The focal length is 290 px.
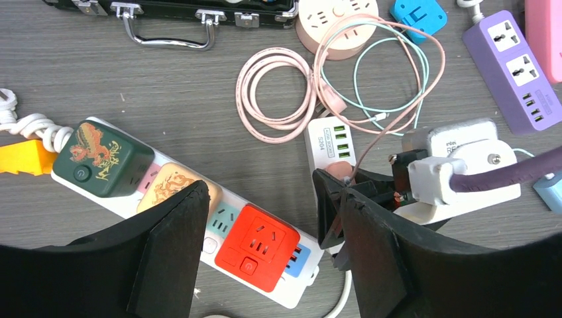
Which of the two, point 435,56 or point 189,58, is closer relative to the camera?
point 189,58

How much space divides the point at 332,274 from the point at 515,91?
0.322 metres

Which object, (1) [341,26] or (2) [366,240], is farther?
(1) [341,26]

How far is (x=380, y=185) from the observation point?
240mm

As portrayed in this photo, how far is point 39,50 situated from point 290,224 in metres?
0.368

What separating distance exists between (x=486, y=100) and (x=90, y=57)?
0.513 metres

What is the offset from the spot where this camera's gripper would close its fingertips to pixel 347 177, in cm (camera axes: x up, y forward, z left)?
(0.1, 12.9, -6.8)

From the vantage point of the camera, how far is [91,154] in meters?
0.249

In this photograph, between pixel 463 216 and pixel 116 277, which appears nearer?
pixel 116 277

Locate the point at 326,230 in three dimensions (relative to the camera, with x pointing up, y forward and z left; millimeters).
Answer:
(-64, 259, -41)

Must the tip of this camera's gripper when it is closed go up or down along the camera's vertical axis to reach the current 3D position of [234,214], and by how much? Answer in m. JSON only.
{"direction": "down", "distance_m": 0.042}

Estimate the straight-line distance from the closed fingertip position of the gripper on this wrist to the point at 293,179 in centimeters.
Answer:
20.2

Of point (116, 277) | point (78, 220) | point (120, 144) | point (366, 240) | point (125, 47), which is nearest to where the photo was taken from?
point (116, 277)

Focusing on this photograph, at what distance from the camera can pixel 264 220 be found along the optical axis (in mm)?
256

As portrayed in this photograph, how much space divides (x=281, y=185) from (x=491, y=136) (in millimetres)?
238

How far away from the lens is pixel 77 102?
1.114 feet

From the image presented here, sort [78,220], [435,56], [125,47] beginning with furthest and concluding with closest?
1. [435,56]
2. [125,47]
3. [78,220]

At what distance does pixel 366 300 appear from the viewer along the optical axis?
0.108 m

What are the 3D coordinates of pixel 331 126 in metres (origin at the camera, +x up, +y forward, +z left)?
(0.038, 0.332, -0.059)

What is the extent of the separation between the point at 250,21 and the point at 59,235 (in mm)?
329

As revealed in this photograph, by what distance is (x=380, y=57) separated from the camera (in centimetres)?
37.7

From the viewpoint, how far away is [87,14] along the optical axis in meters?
0.351

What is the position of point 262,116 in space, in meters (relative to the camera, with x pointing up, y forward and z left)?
(0.052, 0.345, 0.023)

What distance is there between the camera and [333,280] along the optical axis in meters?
0.342

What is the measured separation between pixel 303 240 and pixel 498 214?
0.263m

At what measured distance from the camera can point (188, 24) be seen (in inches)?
14.15

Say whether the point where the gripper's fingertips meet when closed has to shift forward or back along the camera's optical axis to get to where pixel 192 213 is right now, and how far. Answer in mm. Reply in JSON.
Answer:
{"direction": "back", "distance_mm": 28}
